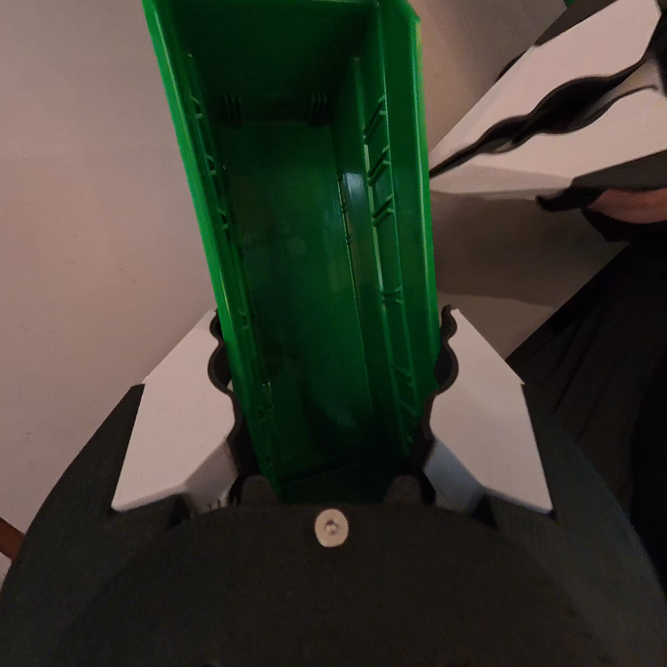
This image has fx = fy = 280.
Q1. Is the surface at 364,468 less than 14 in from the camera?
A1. Yep

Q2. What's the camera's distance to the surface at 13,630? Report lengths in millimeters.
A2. ~41 mm

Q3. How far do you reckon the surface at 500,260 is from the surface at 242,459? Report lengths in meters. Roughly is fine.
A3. ~0.29 m

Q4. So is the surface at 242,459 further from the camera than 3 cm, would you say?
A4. Yep

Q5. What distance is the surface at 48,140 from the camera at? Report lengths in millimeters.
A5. ~198 mm

